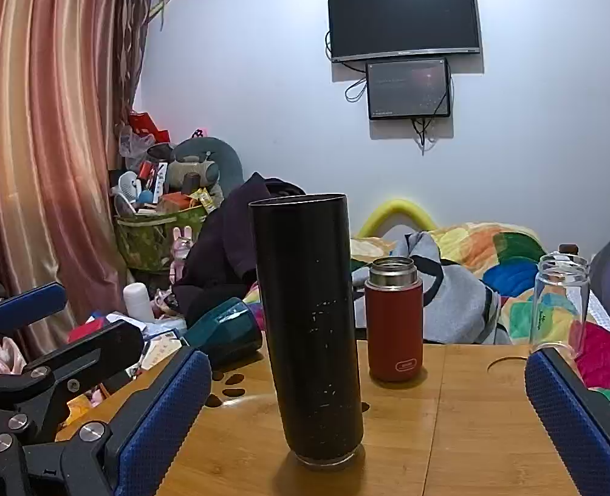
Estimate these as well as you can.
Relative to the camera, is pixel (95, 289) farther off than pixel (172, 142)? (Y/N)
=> N
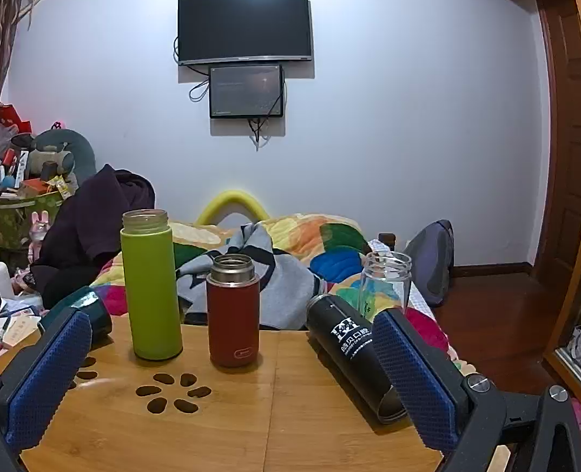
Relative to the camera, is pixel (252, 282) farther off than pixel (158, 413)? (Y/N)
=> Y
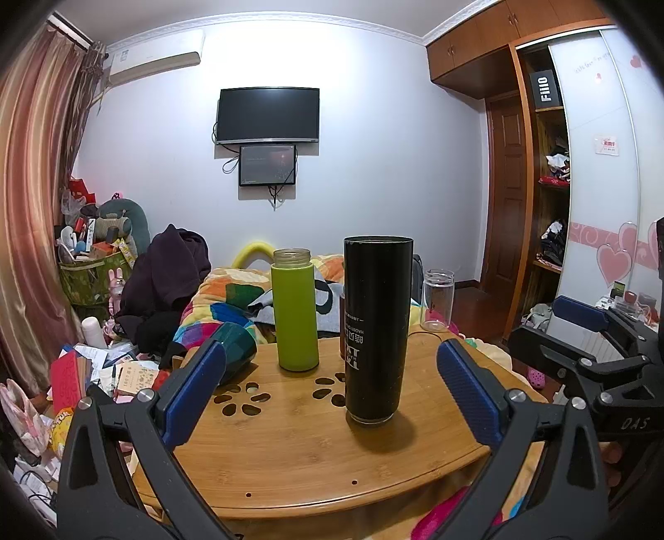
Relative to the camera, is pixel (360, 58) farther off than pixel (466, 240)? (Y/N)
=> N
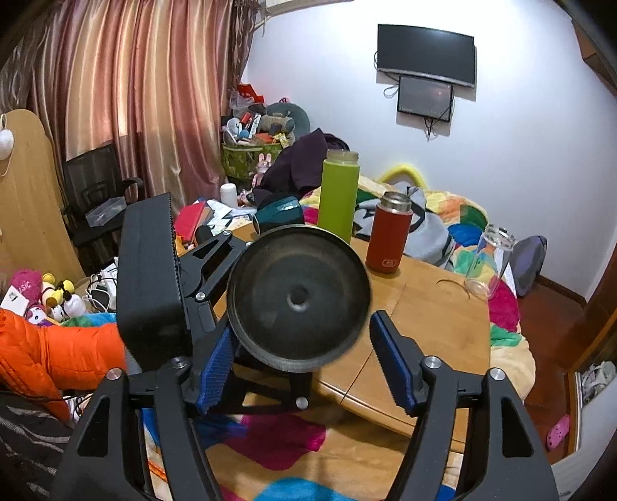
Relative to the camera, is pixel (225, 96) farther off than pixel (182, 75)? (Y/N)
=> Y
